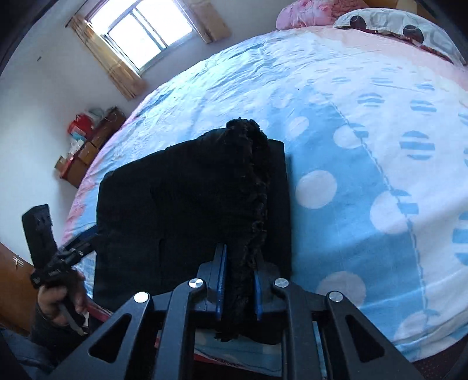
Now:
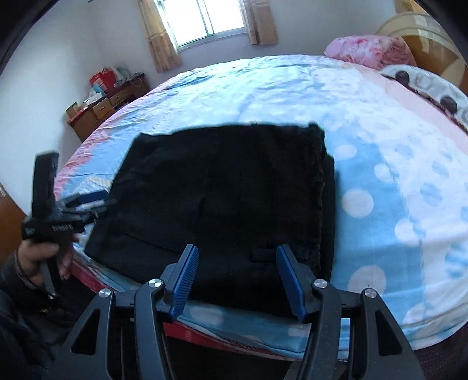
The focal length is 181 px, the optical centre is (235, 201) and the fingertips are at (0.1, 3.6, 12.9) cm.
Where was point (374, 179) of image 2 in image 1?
[336, 150]
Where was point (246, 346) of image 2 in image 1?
[232, 363]
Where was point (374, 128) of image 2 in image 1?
[331, 86]
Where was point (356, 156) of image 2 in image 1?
[309, 129]
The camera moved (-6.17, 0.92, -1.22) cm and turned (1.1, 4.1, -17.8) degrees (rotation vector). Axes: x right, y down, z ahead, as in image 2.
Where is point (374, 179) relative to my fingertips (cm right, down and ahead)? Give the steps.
Same point in image 1: (336, 150)
Lens distortion: too large to triangulate
Depth ≈ 14.1 cm
Right of the camera ≈ 14.0 cm
Down from the camera ≈ -2.2 cm
Offset = (right, down, depth) - fingertips = (14.0, -2.2, 14.1) - (0.1, 3.6, 12.9) = (13.9, -5.8, 1.2) cm
Would closing now pinch that exact spot? no
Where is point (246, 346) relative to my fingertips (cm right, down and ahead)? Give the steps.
Same point in image 1: (232, 363)
Lens distortion: too large to triangulate
Depth ≈ 11.0 cm
Right of the camera ≈ 0.9 cm
Down from the camera ≈ 11.6 cm
Offset = (right, down, depth) - fingertips = (0.9, 11.6, 11.0) - (0.1, 3.6, 12.9) = (0.8, 8.0, -1.9) cm
Would closing now pinch that exact spot? no
